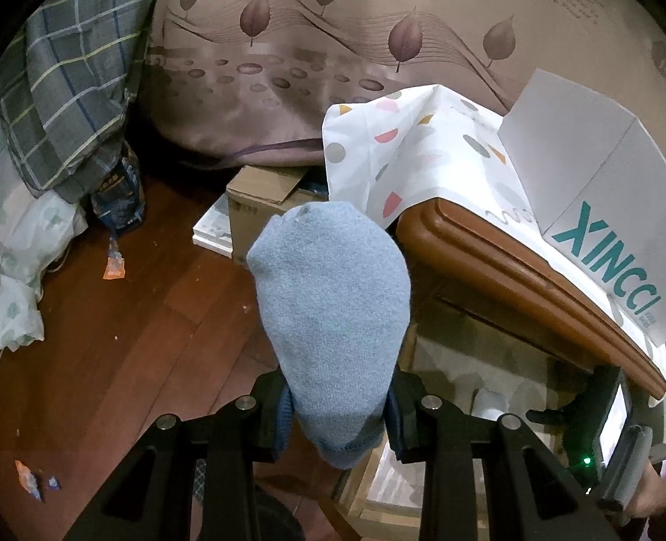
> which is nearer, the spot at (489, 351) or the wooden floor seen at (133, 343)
The spot at (489, 351), I think.
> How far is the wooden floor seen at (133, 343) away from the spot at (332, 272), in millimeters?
Around 609 mm.
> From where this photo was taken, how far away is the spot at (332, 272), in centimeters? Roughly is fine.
It's 8 cm away.
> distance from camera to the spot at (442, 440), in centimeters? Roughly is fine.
Maybe 6 cm.
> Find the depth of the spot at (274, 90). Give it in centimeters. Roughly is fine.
45 cm, roughly.
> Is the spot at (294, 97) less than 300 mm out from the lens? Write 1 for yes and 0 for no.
0
